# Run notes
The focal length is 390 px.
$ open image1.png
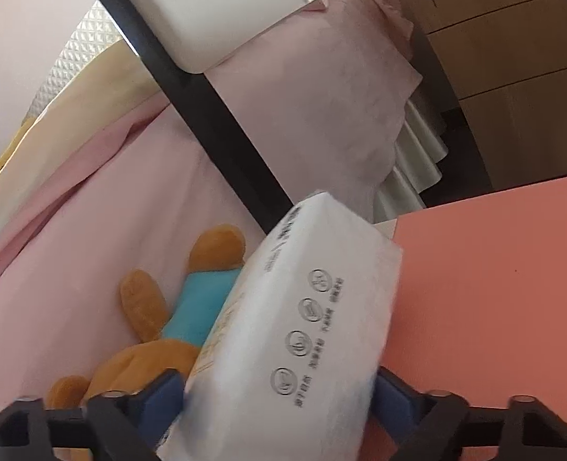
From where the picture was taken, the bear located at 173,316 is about 24.9 centimeters away.
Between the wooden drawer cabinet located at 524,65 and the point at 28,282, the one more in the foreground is the point at 28,282.
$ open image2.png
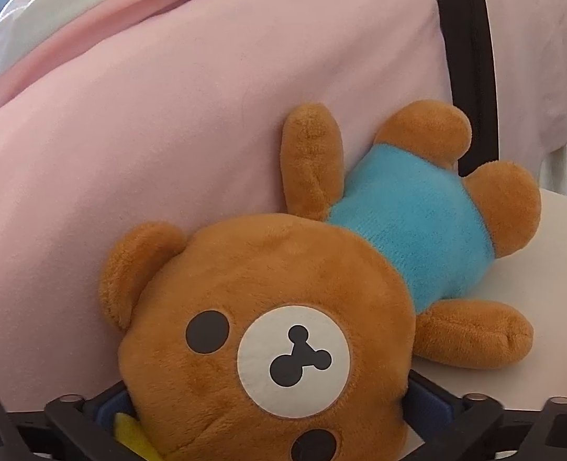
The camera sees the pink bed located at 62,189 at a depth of 12.8 centimeters.
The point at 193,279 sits 12.3 centimeters from the camera.
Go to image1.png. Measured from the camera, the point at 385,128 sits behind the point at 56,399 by 41.2 centimeters.
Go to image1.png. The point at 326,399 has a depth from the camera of 10.2 centimeters.
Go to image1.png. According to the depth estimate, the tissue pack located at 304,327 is 11.2 centimeters from the camera.
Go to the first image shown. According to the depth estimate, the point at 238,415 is 9.4 centimeters from the camera.
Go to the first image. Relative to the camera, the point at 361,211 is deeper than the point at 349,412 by 39.8 centimeters.
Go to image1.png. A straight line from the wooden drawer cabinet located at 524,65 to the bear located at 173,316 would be 70.0 centimeters long.
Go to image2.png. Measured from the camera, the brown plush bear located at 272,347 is 9.8 centimeters away.
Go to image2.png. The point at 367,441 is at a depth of 9.4 centimeters.
